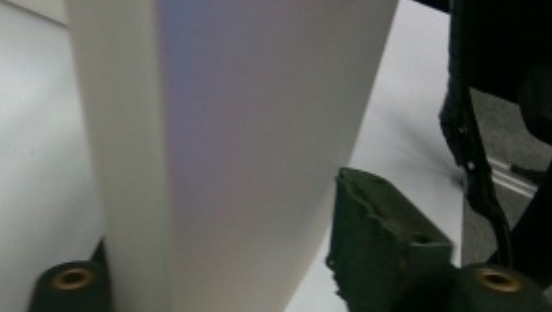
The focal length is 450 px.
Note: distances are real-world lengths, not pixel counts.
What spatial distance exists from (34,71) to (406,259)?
0.270 meters

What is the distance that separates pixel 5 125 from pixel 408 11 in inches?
14.58

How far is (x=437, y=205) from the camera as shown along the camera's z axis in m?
0.290

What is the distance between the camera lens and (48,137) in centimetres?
24.0

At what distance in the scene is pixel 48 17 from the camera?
0.987 ft

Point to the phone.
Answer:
[234,98]

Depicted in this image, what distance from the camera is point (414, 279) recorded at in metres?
0.078

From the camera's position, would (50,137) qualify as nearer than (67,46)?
Yes

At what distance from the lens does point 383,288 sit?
82 mm

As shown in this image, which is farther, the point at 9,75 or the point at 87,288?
the point at 9,75

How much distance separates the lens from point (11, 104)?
24.8 cm

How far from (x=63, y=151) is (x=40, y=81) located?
6.0cm

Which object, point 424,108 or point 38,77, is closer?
point 38,77

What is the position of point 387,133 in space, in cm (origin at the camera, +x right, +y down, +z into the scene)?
(7.6, -1.5, 32.5)

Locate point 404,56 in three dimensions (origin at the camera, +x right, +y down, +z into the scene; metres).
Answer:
(0.105, -0.082, 0.399)

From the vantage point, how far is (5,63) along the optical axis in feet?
0.879

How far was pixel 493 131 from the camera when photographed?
1.480 meters
